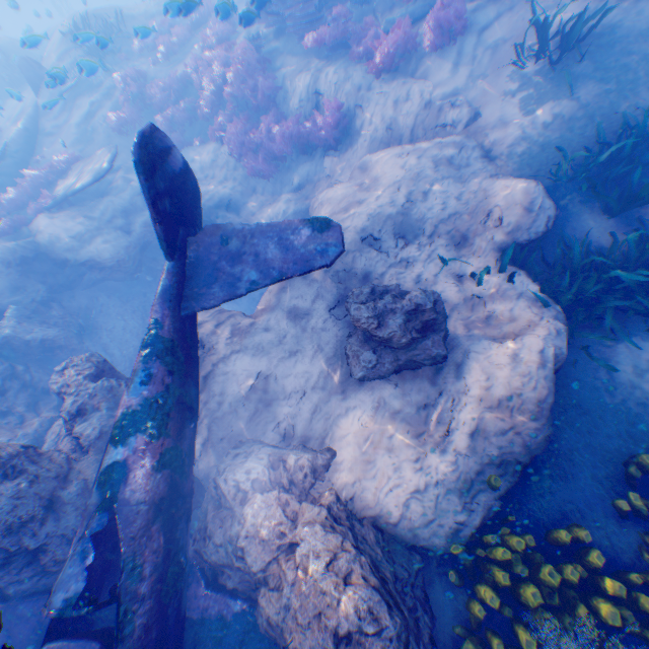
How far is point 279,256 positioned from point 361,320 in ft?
5.19

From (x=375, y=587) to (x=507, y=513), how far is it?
2.18 meters

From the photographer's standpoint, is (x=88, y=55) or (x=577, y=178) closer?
(x=577, y=178)

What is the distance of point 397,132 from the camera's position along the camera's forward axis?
8.93 m

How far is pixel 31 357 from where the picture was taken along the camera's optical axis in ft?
31.1

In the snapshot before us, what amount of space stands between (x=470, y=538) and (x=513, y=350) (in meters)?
2.41

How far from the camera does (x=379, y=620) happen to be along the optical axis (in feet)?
9.27

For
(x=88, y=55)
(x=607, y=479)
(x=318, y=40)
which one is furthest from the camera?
(x=88, y=55)

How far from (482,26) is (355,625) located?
39.4 ft

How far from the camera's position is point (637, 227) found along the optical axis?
18.5 feet

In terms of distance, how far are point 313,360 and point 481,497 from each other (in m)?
2.97

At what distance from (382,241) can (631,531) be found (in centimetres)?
546

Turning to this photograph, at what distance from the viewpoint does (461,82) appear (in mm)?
8070

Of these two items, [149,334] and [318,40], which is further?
[318,40]

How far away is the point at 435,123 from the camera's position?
27.0ft

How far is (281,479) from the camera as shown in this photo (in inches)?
162

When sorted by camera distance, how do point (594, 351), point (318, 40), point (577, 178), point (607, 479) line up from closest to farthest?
point (607, 479), point (594, 351), point (577, 178), point (318, 40)

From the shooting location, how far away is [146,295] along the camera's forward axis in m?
13.7

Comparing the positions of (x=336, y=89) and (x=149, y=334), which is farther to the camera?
(x=336, y=89)

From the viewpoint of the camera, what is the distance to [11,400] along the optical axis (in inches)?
303

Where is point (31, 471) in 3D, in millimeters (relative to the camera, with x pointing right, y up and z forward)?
(-3881, -1944, 4305)

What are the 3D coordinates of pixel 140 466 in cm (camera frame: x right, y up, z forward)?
(-210, -162, 370)

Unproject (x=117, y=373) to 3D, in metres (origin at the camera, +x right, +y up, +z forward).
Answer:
(-4.04, -0.96, 6.32)
